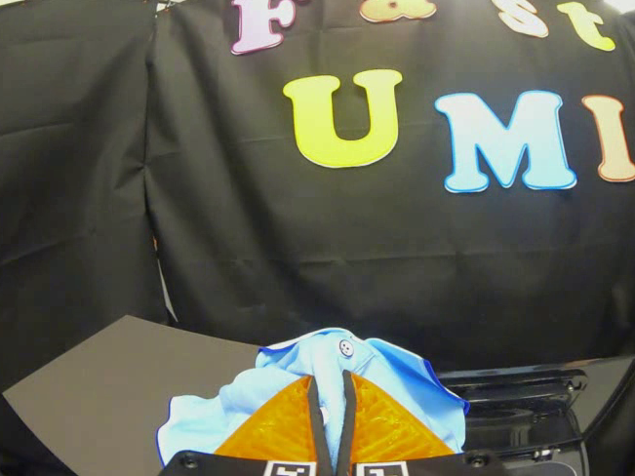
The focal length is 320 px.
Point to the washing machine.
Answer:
(545,425)

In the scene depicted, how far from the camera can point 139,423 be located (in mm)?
230

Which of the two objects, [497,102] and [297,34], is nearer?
[497,102]

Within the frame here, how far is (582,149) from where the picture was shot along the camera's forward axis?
1.967 feet

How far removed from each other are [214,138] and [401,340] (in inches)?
34.20

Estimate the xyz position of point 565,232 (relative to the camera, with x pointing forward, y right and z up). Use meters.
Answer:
(0.656, 0.647, 0.024)

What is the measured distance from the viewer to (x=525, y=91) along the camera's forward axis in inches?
24.38

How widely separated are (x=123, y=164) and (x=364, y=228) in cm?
72.8

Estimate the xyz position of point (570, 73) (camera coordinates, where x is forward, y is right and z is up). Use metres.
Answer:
(0.564, 0.699, 0.554)

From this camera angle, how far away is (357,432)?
8.2 cm

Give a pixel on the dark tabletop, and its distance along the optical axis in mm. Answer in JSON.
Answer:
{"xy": [127, 392], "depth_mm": 277}

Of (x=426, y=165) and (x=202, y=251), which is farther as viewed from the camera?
(x=202, y=251)

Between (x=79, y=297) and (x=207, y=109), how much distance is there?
711 millimetres

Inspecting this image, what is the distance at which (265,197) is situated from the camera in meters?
0.88

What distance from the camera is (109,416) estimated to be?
230 millimetres

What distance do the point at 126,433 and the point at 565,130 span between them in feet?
3.54

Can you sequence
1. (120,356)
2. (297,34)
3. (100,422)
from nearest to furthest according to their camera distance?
(100,422)
(120,356)
(297,34)

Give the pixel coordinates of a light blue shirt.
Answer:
(332,357)

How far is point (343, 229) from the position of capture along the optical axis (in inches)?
33.53

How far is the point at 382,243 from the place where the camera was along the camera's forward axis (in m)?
0.83
